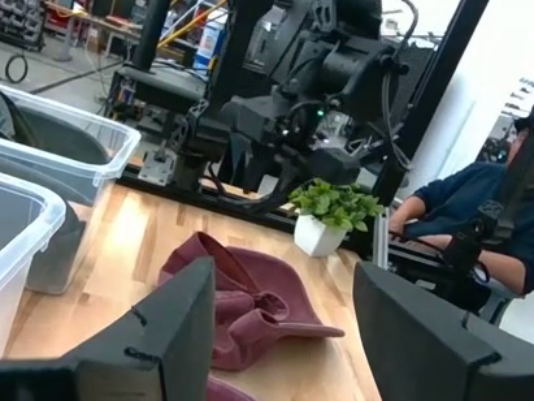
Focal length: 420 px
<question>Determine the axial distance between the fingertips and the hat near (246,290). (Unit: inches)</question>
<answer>13.5 inches.</answer>
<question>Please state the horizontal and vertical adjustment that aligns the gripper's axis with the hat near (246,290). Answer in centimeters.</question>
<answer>Left by 1.8 centimeters; down by 21.4 centimeters.</answer>
